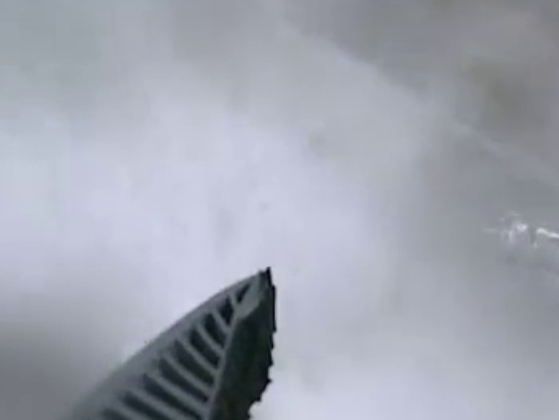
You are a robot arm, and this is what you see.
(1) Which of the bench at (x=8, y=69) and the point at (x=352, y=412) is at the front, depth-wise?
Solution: the bench at (x=8, y=69)
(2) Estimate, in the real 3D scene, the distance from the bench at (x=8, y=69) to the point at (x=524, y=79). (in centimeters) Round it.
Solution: approx. 12 cm
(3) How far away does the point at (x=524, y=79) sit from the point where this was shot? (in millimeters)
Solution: approx. 172 mm
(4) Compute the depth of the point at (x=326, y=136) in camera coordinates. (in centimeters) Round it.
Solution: approx. 18 cm
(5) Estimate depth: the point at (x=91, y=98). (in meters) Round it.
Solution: approx. 0.17 m
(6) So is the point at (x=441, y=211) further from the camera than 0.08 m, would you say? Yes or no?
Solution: yes
